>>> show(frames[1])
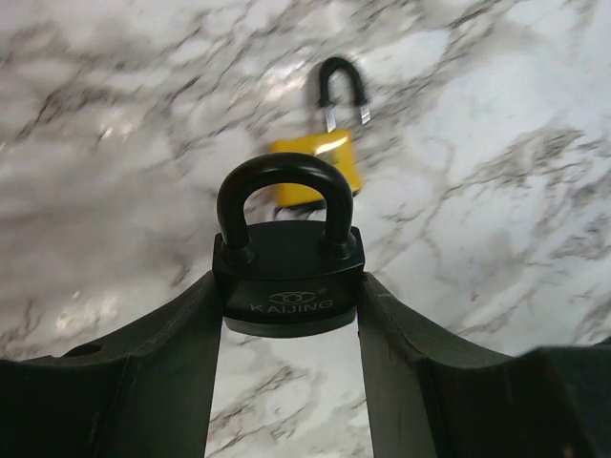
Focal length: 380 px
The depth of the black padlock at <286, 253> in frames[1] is 5.2 inches.
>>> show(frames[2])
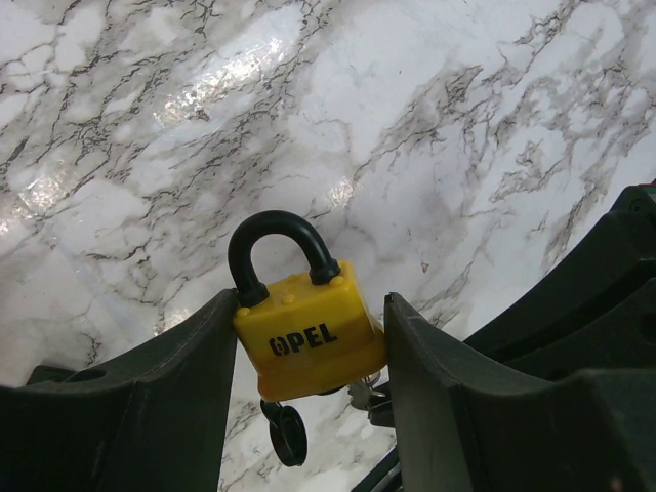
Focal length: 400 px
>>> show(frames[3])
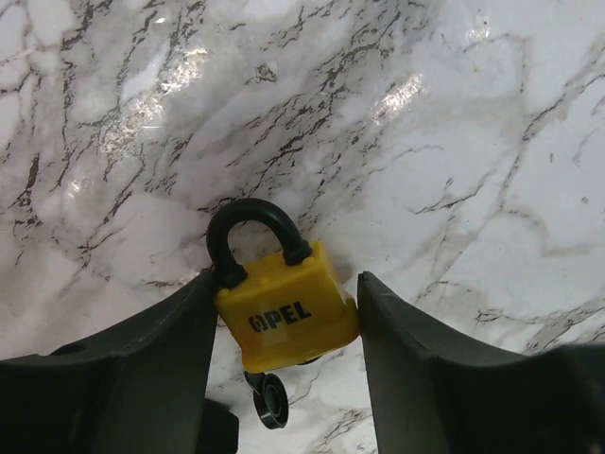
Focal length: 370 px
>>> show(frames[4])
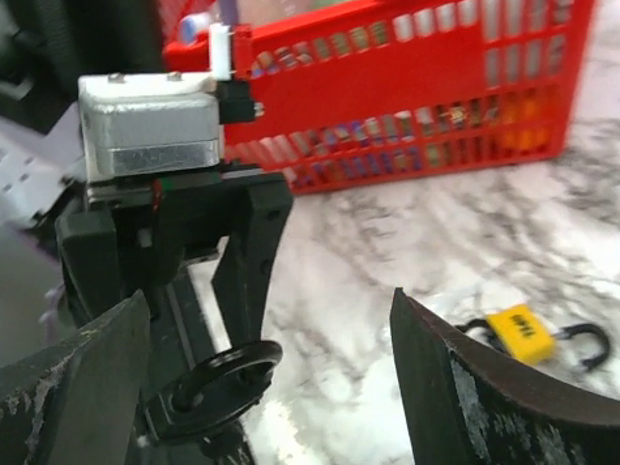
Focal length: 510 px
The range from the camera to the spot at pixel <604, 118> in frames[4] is 20.4 inches.
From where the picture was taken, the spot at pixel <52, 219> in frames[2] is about 7.6 inches away.
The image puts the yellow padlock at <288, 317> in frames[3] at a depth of 5.3 inches.
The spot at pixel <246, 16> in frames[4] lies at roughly 25.1 inches from the camera.
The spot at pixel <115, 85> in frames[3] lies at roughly 4.6 inches from the camera.
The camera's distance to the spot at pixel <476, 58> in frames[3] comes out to 4.9 inches.
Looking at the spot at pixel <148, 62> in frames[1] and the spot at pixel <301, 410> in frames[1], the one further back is the spot at pixel <301, 410> in frames[1].
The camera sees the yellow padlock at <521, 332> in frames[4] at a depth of 15.7 inches.
